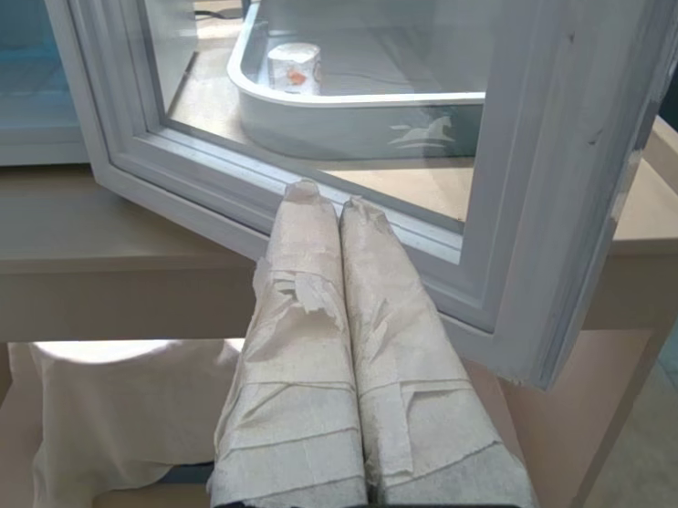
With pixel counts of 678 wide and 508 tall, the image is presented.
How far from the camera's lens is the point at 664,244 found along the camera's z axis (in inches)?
18.15

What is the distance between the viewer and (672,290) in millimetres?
504

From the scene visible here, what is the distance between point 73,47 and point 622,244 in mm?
420

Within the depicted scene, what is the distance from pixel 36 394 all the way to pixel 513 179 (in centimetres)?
91.1

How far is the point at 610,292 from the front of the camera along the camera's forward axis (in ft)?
1.629

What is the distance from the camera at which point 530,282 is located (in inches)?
11.30

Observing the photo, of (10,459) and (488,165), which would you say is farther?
(10,459)

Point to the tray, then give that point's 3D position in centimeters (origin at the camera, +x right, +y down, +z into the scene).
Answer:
[357,125], at (1.4, -11.0, 51.1)

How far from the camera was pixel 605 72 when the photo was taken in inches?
8.75

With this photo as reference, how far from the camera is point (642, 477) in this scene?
4.169 ft

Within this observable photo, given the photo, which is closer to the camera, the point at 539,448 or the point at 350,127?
the point at 350,127

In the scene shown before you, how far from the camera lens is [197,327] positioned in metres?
0.495

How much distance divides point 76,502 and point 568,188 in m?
0.772

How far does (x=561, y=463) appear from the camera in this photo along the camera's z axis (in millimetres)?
739

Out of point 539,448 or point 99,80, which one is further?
point 539,448

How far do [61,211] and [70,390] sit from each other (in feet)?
1.044

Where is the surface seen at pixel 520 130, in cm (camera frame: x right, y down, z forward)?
(7.7, -5.2, 26.0)

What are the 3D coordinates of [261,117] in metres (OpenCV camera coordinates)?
(-0.071, -0.123, 0.528)

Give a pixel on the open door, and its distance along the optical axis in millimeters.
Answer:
(547,156), 255 millimeters
